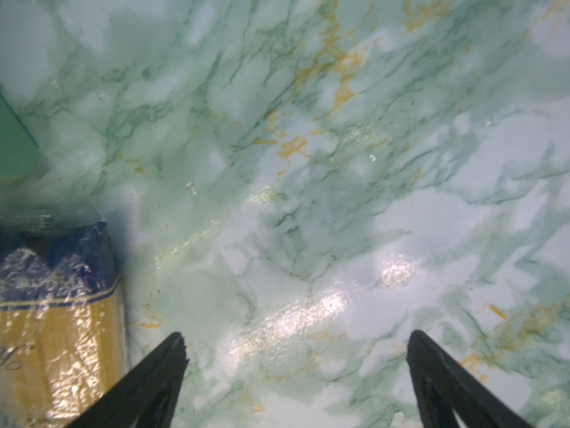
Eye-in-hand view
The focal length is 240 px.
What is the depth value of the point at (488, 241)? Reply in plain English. About 11cm from the camera.
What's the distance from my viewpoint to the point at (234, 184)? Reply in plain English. That's 11cm.
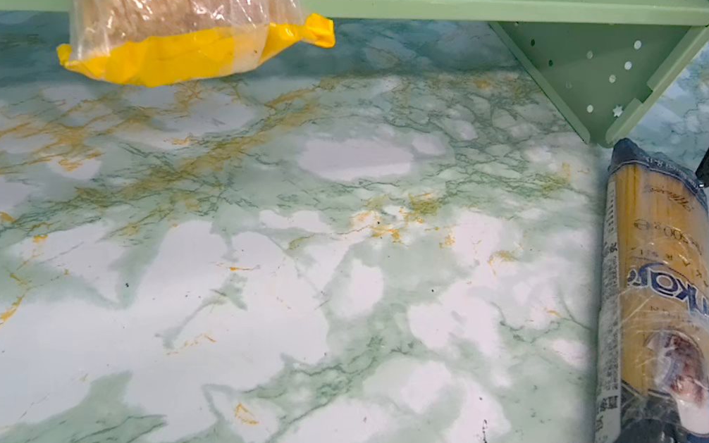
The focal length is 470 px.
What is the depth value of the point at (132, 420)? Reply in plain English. About 20cm from the camera.
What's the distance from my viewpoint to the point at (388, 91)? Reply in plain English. That's 38cm.
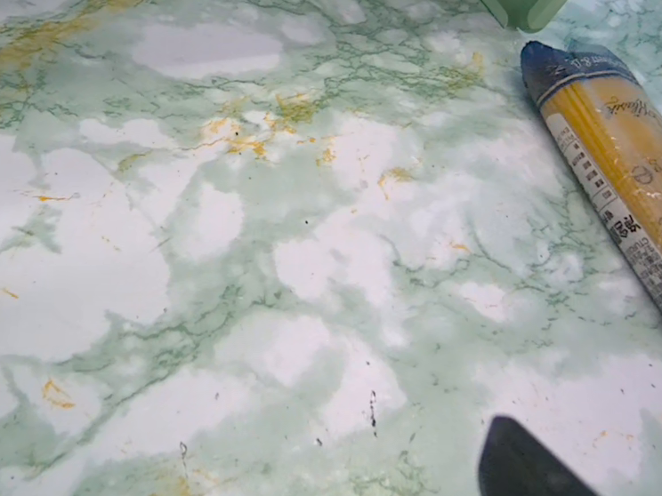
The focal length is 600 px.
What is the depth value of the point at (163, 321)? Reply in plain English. About 23cm from the camera.
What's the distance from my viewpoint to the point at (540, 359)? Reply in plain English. That's 30cm.
